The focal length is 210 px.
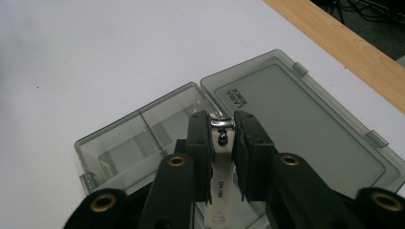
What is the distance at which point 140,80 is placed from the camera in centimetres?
27.0

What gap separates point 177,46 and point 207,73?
0.216ft

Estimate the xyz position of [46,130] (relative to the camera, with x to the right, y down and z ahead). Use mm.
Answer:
(-178, 18, 235)

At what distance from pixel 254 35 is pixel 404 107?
0.221 m

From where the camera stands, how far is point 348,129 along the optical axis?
236 millimetres

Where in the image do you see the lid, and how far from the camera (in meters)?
(295,124), 0.238 meters

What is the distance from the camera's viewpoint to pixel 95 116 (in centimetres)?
24.4

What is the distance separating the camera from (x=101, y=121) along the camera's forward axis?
9.51 inches

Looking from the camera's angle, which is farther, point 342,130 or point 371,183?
point 342,130

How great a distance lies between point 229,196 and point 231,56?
23.2 cm

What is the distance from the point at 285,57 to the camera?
0.908ft

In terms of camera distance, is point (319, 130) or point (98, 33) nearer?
point (319, 130)

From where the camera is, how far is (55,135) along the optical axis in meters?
0.233

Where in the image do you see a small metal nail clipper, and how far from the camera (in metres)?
(220,158), 0.087 metres

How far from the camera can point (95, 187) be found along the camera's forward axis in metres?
0.177

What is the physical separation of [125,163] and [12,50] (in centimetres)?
24.3

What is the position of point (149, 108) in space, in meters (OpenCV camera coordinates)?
(-0.052, -0.006, 0.206)

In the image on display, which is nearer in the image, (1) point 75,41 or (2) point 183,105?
(2) point 183,105

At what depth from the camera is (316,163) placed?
0.218 meters
